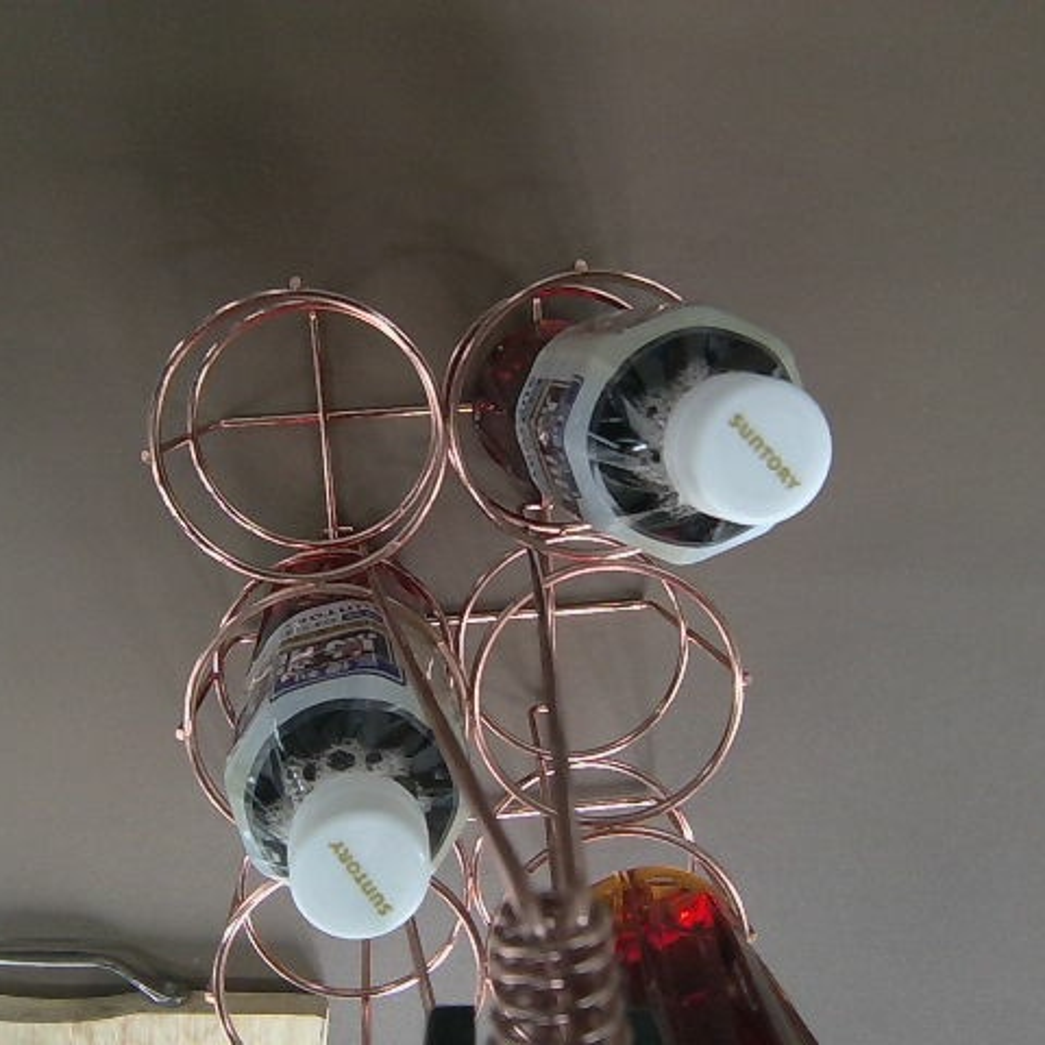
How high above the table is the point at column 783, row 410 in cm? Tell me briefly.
Measured up from the table, the point at column 783, row 410 is at 21.3 cm.
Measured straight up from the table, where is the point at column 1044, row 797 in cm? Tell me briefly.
Measured up from the table, the point at column 1044, row 797 is at 0.0 cm.
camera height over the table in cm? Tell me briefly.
The lens's height over the table is 41.2 cm.
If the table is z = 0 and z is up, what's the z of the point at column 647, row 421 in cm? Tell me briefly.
The point at column 647, row 421 is 18.3 cm above the table.
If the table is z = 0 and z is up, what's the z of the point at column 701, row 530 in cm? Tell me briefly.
Measured up from the table, the point at column 701, row 530 is at 18.1 cm.
